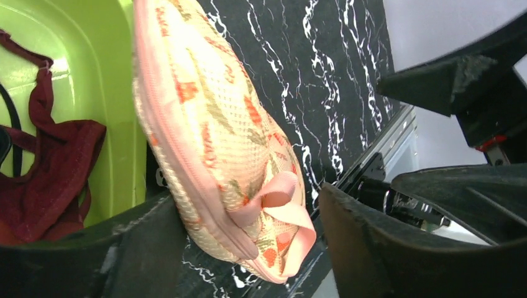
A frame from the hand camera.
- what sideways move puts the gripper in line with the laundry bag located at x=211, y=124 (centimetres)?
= 1.7 left
